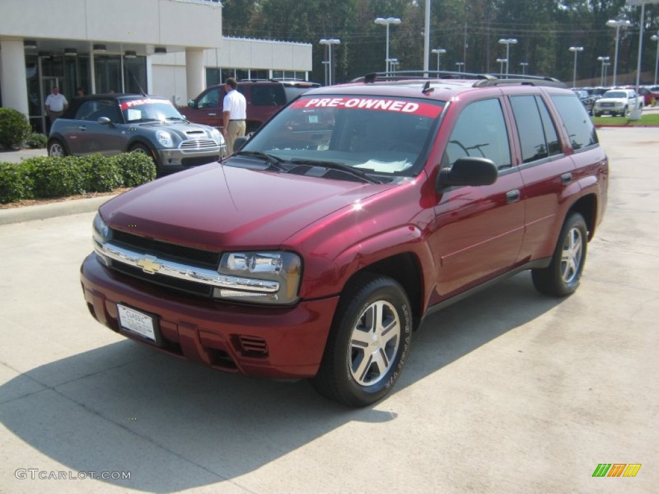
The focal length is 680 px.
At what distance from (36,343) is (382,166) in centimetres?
277

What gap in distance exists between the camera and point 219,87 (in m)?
19.5

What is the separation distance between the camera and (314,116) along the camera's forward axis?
16.9 feet

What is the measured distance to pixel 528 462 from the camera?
3518mm

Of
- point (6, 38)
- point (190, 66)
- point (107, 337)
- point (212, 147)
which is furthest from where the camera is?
point (190, 66)

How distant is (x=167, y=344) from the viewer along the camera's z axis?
3.77 m

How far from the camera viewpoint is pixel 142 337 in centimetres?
383

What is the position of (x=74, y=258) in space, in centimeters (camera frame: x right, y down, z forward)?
(-269, 12, 718)

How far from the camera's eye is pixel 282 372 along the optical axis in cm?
353

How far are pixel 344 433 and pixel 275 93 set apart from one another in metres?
16.3

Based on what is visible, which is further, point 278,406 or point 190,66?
point 190,66

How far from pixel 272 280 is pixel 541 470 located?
1.68m

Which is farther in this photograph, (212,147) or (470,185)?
(212,147)

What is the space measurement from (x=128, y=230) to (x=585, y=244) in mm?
4345

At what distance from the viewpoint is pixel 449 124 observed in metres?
4.60

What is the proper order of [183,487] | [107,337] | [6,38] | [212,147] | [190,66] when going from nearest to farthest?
[183,487] → [107,337] → [212,147] → [6,38] → [190,66]

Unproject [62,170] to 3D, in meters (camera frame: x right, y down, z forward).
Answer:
(-3.87, -1.11, 9.83)

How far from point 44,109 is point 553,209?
2273cm

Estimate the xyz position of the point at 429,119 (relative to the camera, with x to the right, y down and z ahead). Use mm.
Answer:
(682, -871, 4625)

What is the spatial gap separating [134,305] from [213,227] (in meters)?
0.66

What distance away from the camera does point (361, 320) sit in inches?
154

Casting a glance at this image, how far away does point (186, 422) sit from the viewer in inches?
150

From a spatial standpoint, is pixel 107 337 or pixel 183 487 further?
pixel 107 337
